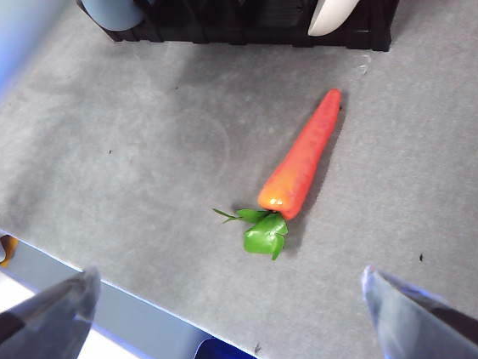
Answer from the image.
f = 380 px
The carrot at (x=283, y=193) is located 222 mm from the end effector's fingertips.
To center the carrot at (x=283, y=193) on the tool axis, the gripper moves 45 mm right and 46 mm down.
